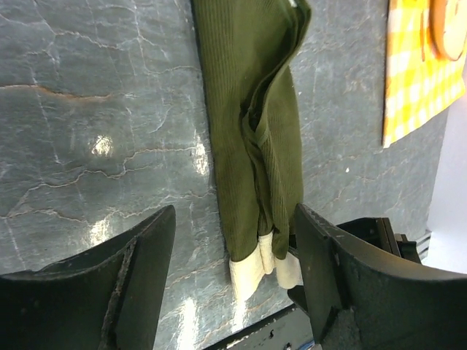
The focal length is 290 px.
Q: Quick sanity check: is the olive cloth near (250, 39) closer than 6 cm to the end effector tips? (Y/N)
A: N
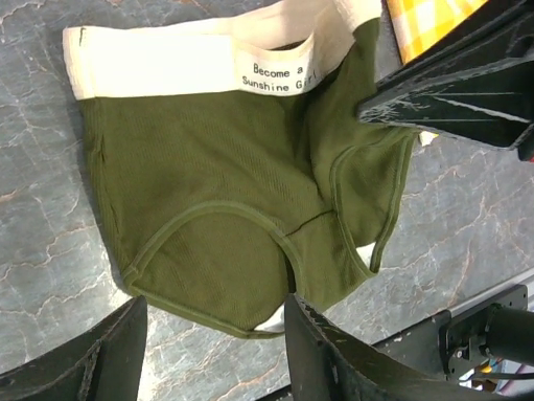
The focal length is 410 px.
Q: Quick sanity check: is the dark olive-green underwear closer than 27 cm to the end effector tips? (Y/N)
A: Y
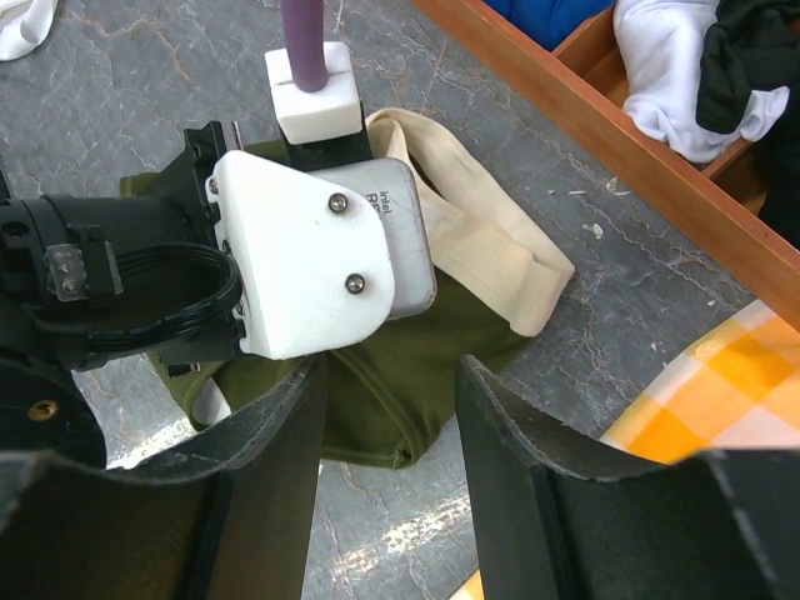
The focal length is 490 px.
Q: Quick sanity check: is the smooth olive cloth near (390, 381) closer than 6 cm to the end effector tips? (Y/N)
A: N
